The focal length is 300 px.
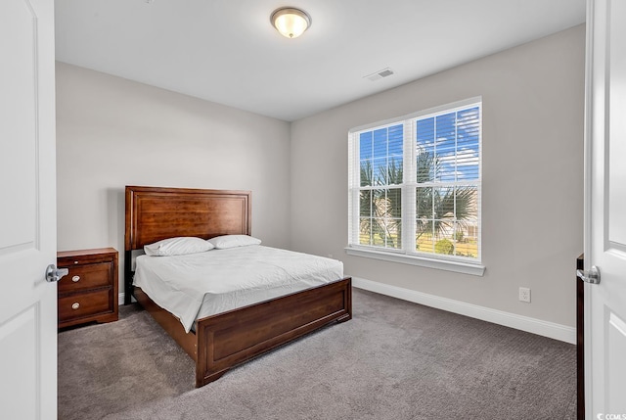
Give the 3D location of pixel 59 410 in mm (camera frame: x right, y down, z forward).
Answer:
(-1410, 1114, 1669)

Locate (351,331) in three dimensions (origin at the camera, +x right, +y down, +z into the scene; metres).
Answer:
(0.36, 1.12, 2.76)

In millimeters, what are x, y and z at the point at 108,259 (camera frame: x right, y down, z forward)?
(-2037, 496, 2986)

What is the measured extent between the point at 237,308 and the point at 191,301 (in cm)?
32

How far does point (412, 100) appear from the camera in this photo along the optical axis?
355cm

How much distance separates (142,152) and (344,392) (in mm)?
3408

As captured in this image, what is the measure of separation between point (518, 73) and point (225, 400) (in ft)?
11.5

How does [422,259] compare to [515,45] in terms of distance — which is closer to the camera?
[515,45]

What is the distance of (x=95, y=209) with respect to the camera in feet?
10.9

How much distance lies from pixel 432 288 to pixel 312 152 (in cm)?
268

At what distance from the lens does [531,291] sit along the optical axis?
2705mm

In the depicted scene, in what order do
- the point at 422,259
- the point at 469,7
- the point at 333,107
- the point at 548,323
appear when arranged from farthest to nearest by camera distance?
the point at 333,107
the point at 422,259
the point at 548,323
the point at 469,7

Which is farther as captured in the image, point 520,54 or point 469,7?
point 520,54

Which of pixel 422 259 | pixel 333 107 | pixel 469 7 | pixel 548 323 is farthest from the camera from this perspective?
pixel 333 107

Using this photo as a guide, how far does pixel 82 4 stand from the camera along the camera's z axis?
222cm

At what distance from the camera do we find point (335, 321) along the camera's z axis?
2936 millimetres

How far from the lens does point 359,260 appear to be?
4.15m

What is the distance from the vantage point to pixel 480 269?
299 centimetres

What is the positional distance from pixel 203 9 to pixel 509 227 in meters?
3.21

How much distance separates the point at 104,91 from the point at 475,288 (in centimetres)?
452

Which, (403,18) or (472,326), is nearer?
(403,18)

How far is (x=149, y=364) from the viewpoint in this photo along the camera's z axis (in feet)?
7.11

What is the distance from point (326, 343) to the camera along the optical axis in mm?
2527
